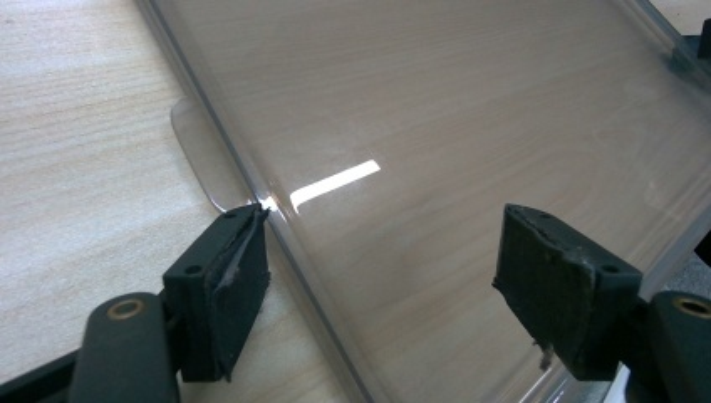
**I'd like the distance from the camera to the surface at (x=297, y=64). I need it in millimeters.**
165 mm

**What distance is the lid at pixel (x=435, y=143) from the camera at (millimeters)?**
176 mm

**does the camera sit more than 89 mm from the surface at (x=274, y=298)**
yep

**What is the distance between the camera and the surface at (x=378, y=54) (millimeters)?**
184 mm

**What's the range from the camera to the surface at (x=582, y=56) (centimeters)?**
25.2 cm

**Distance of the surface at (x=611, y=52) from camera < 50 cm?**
yep

